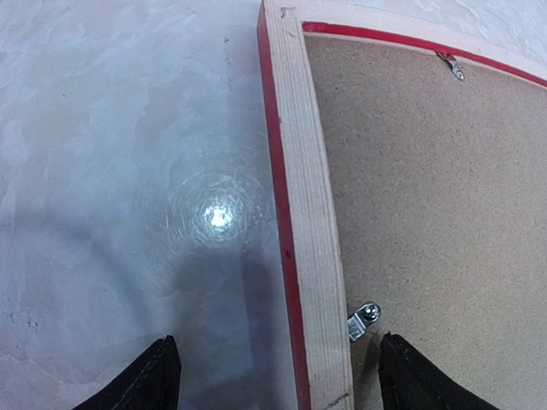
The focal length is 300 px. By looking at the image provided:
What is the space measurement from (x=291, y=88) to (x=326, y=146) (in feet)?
0.083

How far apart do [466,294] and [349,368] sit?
66mm

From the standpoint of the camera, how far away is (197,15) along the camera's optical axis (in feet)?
0.398

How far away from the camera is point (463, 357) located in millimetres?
105

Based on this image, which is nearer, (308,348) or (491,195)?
(308,348)

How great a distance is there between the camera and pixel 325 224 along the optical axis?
0.094 m

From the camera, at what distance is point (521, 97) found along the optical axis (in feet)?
0.468

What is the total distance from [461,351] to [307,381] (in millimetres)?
77

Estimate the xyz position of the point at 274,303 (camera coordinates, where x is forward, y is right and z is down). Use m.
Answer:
(0.106, 0.000, 0.035)

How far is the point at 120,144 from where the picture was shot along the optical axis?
0.346 ft

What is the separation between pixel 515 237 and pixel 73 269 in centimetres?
20.2

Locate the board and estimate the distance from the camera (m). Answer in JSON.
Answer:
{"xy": [427, 188], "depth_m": 0.116}

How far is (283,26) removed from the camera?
0.348ft

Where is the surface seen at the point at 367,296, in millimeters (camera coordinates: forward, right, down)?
(103, 34, 33)

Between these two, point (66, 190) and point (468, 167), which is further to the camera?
point (468, 167)

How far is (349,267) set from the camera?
10.4 cm

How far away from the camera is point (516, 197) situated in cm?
12.5

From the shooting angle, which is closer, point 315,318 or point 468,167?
point 315,318
